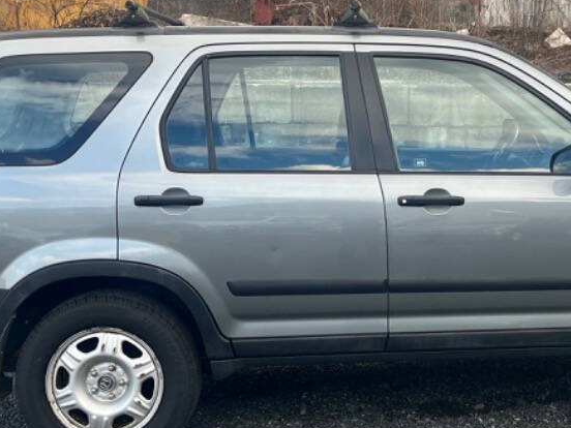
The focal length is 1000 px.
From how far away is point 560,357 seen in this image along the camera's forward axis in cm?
460

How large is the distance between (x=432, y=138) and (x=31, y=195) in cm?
167

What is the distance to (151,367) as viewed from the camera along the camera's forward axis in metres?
4.21

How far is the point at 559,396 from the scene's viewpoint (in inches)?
189

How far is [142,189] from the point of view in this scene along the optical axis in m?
4.15

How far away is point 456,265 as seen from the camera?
4125mm

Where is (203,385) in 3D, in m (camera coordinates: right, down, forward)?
(-0.42, 0.88, 5.26)

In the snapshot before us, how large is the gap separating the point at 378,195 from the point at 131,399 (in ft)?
4.31

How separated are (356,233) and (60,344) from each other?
1281mm

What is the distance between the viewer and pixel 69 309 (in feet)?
13.7

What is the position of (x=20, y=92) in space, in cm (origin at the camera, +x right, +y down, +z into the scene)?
(-110, -51, 434)

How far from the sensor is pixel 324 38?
14.4ft

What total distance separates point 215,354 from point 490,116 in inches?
61.5

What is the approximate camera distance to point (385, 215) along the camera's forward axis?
13.5 feet

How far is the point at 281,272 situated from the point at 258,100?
0.76 m

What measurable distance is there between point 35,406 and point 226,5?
1455cm

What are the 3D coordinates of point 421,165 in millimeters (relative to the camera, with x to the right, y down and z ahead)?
(580, -205, 4211)

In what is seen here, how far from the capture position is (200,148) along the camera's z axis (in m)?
4.25
